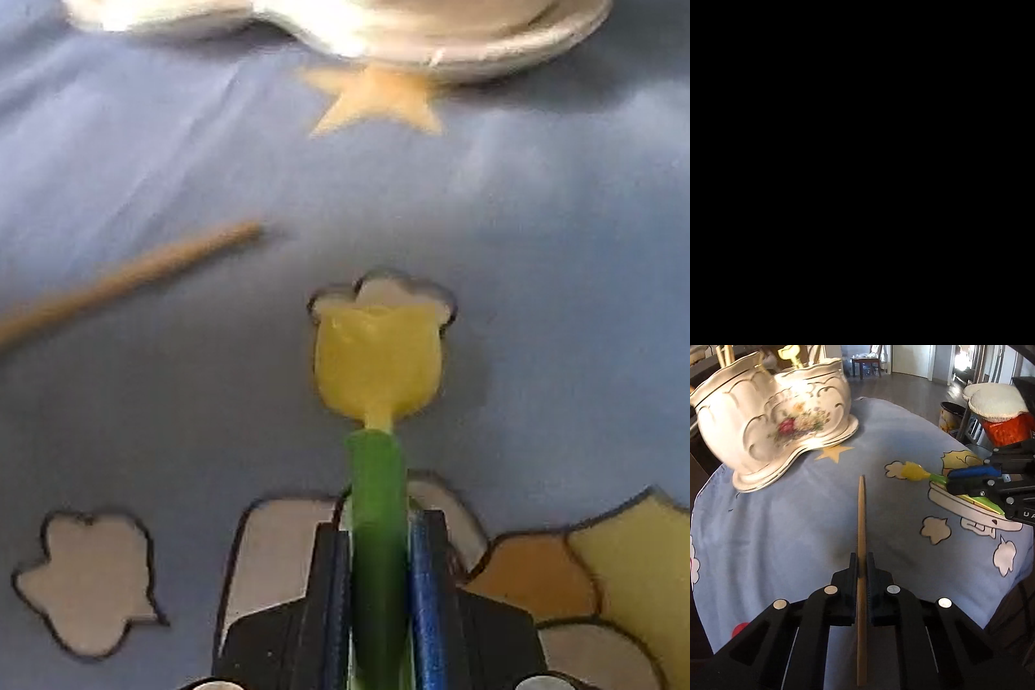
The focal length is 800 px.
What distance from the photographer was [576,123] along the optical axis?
0.206m

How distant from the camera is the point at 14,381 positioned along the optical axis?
172 millimetres

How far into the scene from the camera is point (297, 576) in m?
0.137

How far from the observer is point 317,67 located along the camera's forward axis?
0.770 feet

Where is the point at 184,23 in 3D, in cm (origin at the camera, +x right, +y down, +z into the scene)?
(-5.1, -9.9, 23.0)

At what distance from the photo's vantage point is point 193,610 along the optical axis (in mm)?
135

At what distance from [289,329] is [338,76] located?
9.7 centimetres

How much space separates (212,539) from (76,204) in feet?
0.358

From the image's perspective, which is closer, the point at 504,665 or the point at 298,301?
the point at 504,665

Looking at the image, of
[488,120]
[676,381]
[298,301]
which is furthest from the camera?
[488,120]

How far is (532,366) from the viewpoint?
0.524ft

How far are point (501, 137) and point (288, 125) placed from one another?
0.195ft

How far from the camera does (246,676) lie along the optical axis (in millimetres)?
87

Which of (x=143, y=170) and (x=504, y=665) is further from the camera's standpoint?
(x=143, y=170)

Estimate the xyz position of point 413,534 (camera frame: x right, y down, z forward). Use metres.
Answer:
(0.010, 0.028, 0.116)

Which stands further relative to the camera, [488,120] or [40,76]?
[40,76]

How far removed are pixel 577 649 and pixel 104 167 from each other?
17.4cm

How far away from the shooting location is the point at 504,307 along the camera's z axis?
6.71 inches

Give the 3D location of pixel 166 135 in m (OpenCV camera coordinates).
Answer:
(-0.052, -0.061, 0.222)

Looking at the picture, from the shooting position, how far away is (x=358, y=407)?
156 mm

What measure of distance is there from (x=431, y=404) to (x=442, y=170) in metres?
0.072

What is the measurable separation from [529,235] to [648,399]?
5.2cm

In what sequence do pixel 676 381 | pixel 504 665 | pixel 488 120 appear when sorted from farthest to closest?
pixel 488 120, pixel 676 381, pixel 504 665
